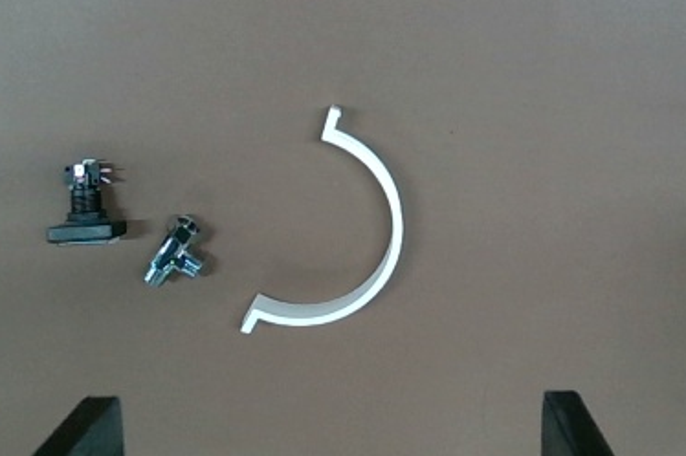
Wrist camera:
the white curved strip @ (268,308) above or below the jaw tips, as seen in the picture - above
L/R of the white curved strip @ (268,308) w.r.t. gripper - left
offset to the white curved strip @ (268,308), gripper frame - 8.2 cm left, 10.8 cm down and 40.2 cm forward
